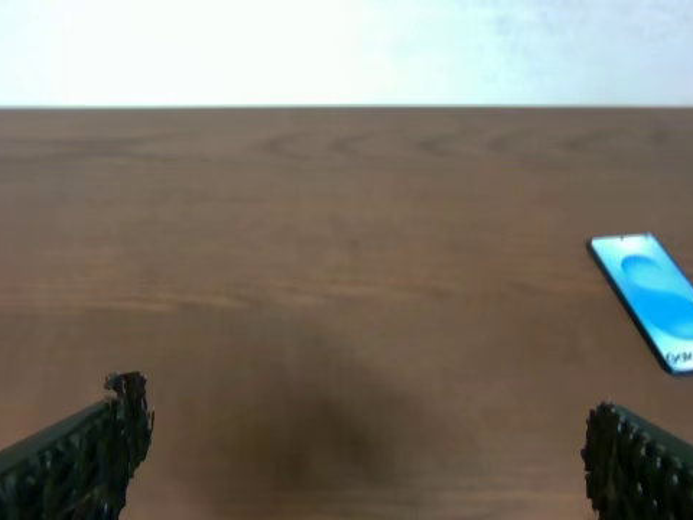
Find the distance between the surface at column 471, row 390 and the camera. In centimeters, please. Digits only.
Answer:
36.0
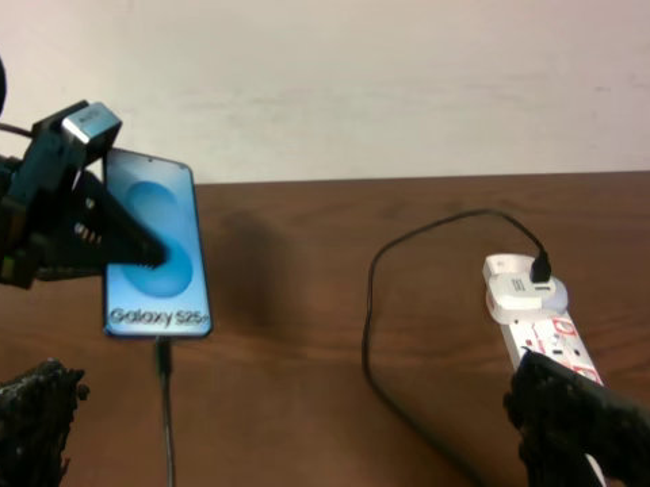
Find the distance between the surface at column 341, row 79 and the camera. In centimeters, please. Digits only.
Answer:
60.2
